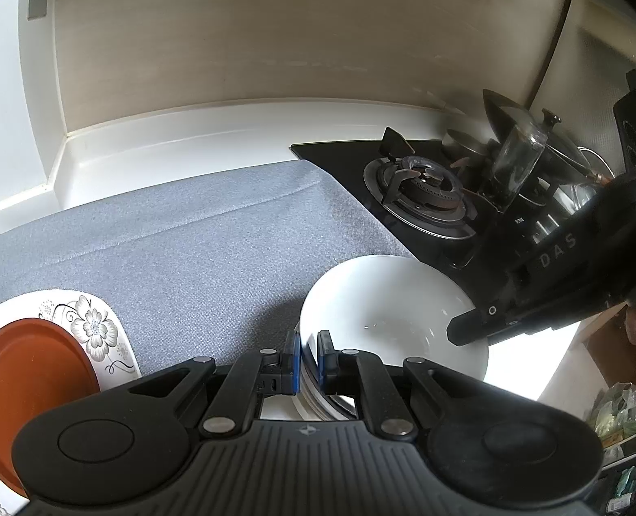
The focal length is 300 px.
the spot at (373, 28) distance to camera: 46.6cm.
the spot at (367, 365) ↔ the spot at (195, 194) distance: 32.7cm.
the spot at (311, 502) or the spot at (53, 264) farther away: The spot at (53, 264).
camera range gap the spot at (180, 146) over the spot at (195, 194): 8.4cm.
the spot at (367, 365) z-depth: 9.5cm.
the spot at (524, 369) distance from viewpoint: 28.4cm.
